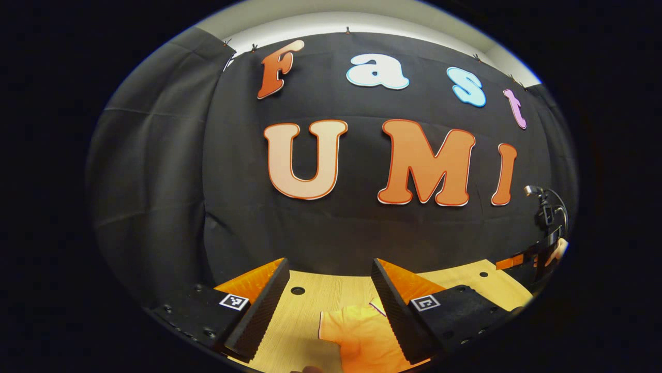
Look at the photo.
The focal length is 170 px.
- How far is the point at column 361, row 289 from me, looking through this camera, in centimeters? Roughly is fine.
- I'd estimate 53 cm.
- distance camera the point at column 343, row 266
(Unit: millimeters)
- I'd say 630 mm.
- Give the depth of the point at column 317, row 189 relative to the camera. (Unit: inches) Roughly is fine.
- Estimated at 23 in.
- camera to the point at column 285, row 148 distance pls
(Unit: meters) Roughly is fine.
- 0.57 m from the camera.
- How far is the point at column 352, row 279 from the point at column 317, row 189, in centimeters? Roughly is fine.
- ~45 cm
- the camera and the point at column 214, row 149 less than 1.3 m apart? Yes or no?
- Yes
